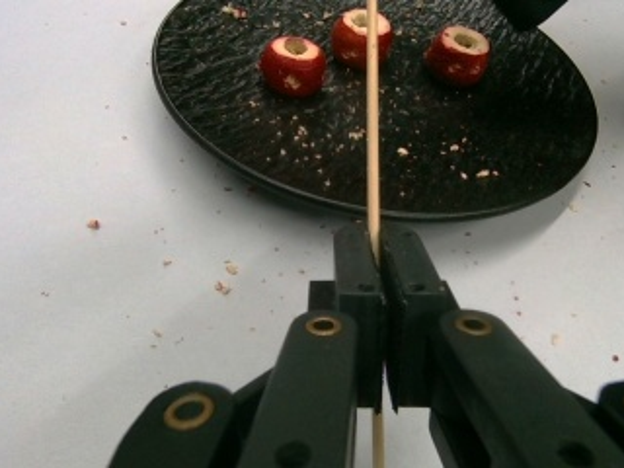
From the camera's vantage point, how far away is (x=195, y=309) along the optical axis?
0.139m

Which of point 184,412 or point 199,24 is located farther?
point 199,24

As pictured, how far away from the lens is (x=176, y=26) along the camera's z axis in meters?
0.200

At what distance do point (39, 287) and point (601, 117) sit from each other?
0.277m

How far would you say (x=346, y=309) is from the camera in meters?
0.078

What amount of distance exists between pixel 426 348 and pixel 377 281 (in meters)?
0.015

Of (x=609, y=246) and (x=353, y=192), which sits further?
(x=609, y=246)

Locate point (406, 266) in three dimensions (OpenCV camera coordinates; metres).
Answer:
(0.019, 0.006, 0.084)

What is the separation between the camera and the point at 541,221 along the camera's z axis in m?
0.176

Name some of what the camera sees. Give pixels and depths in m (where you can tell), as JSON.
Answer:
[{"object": "thin wooden skewer", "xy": [373, 147]}, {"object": "plate", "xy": [502, 127], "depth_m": 0.193}]

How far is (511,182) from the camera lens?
0.526 feet

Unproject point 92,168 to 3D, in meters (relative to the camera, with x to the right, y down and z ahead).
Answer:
(-0.088, -0.026, 0.171)

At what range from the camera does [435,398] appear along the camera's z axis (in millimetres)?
74

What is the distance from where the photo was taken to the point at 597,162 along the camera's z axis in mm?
203

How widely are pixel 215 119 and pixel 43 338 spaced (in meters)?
0.096

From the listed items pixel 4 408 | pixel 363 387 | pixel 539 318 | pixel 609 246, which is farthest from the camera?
pixel 609 246

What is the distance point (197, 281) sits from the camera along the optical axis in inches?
5.70
